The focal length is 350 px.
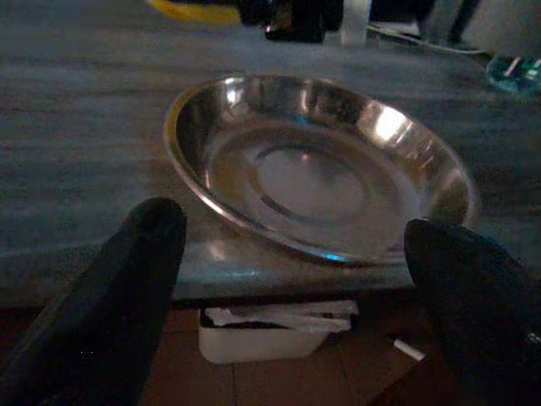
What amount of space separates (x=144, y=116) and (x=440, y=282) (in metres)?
0.176

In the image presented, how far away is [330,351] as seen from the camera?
851 millimetres

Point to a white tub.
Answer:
[270, 331]

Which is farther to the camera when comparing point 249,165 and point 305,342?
point 305,342

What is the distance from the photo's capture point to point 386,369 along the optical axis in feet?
2.776

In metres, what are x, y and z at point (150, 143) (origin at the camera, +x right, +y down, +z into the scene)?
(-0.064, -0.030, 0.180)

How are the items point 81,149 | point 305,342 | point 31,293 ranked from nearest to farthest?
point 31,293, point 81,149, point 305,342

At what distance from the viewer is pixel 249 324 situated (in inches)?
25.21

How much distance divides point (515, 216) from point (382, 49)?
25.5 centimetres

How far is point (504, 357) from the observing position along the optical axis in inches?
2.40

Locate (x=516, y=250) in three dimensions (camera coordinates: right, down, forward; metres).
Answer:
(0.125, 0.025, 0.173)

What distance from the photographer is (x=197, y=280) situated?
128mm

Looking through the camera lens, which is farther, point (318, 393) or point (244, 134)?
point (318, 393)

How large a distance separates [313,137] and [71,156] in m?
0.132

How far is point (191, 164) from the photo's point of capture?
16.9 centimetres

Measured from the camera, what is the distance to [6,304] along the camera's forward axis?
112mm

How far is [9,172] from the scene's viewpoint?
14.7cm

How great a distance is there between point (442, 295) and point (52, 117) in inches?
7.74
